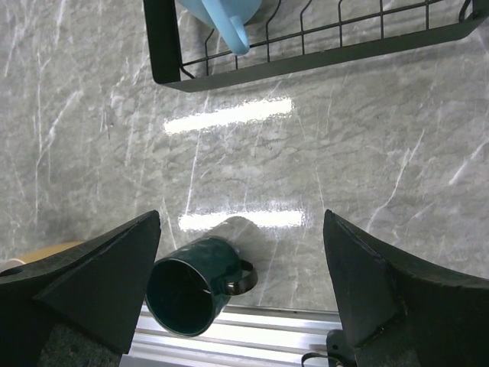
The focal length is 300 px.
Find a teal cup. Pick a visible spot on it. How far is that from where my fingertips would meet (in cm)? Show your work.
Where the fingertips would meet: pixel (239, 219), depth ≈ 14.9 cm
Teal cup: pixel (191, 294), depth ≈ 37.1 cm
Forward = object depth - fingertip depth = 37.1 - 14.9 = 22.2 cm
Right of the fingertips ≈ -6.8 cm
Down from the fingertips ≈ 12.2 cm
Total distance = √(forward² + right² + down²) = √(22.2² + (-6.8)² + 12.2²) = 26.2 cm
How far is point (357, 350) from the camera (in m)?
0.101
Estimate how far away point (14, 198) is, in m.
0.517
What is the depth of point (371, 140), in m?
0.303
